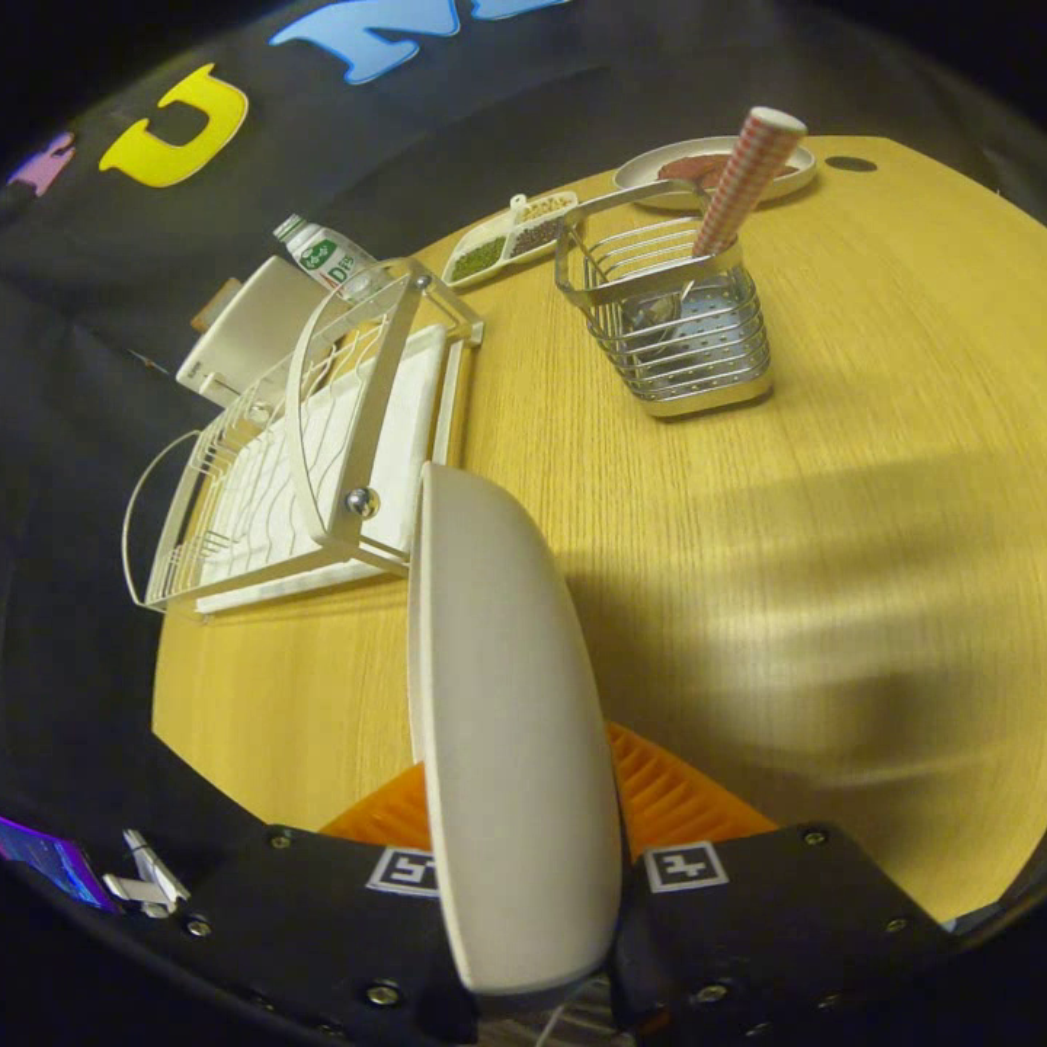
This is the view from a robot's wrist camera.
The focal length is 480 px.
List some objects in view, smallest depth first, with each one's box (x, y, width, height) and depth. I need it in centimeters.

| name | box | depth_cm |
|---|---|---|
| metal wire basket | [555, 179, 216, 238] | 17.6 |
| white dish rack | [122, 259, 362, 356] | 19.0 |
| white divided tray | [442, 190, 137, 99] | 40.1 |

